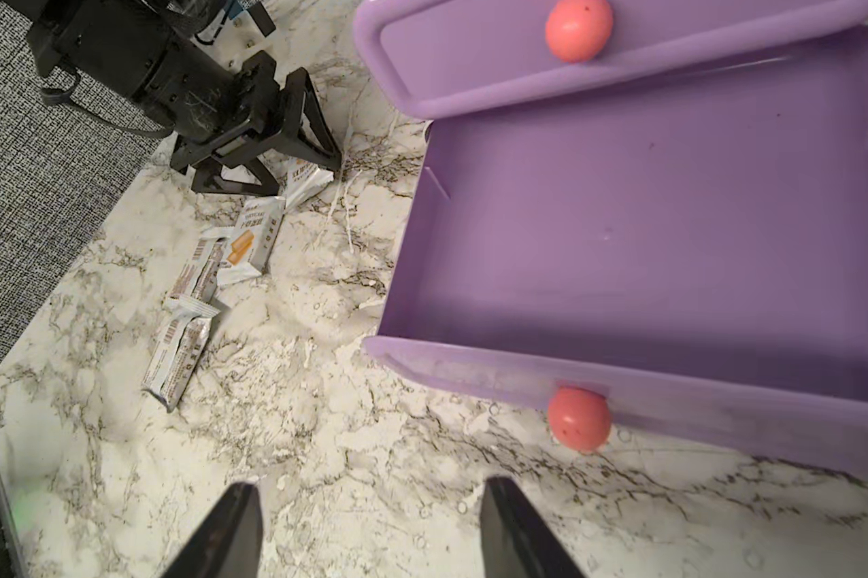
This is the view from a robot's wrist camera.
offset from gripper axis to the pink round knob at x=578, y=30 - right 3.0 inches / up 3.1 inches
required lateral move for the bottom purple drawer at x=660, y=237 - right
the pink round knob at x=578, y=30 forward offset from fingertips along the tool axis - 4.8 inches
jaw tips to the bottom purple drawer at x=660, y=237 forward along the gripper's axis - 5.8 inches
